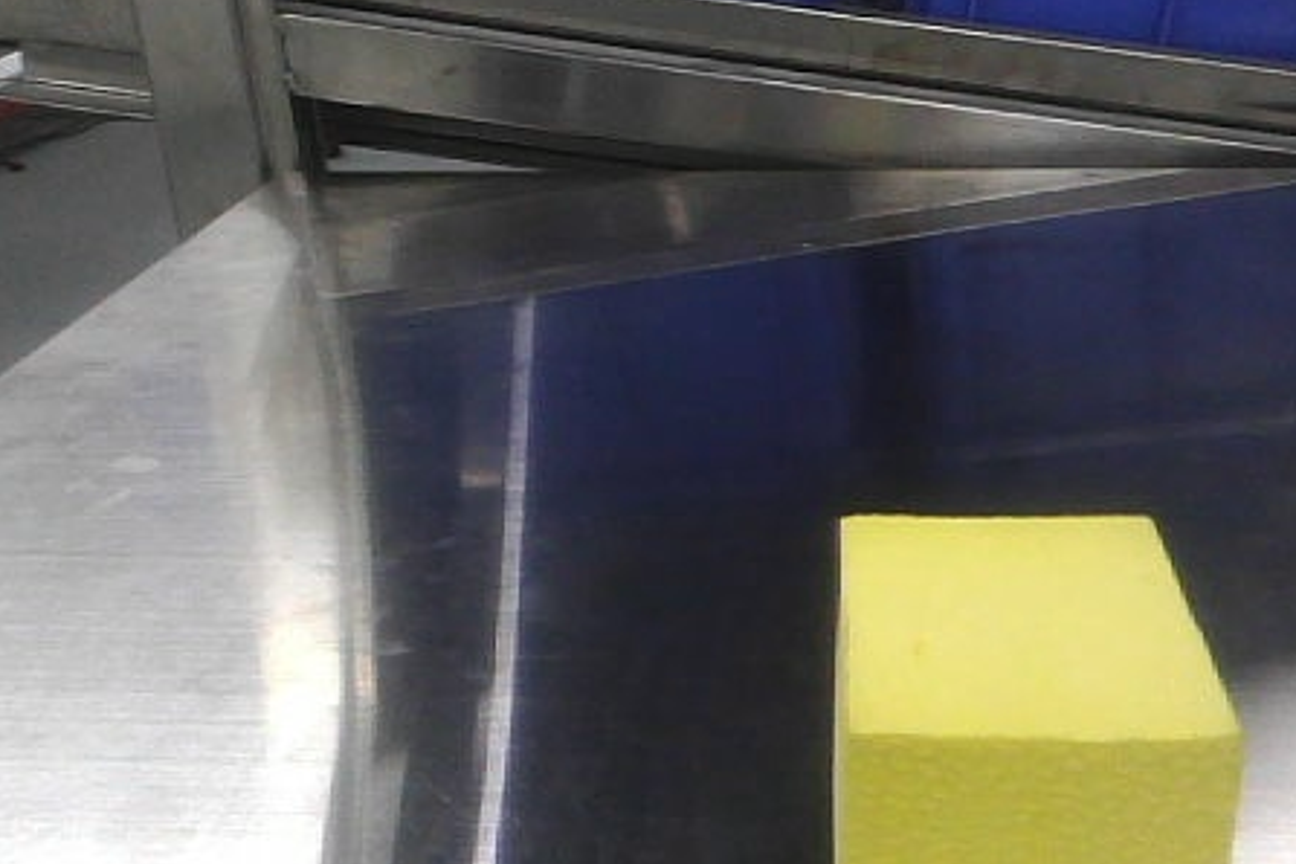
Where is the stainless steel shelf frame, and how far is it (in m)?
(433, 131), 0.769 m
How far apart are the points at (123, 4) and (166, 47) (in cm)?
6.5
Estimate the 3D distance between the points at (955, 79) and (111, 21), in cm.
43.2
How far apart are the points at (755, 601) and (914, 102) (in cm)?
43.1
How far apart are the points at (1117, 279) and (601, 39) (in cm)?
30.6
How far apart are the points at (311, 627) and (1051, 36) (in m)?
0.530
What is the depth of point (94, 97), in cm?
76.6
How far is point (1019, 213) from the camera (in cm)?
74.7
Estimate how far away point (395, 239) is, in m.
0.717
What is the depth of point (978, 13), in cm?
73.9
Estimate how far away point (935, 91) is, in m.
0.722
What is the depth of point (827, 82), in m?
0.723
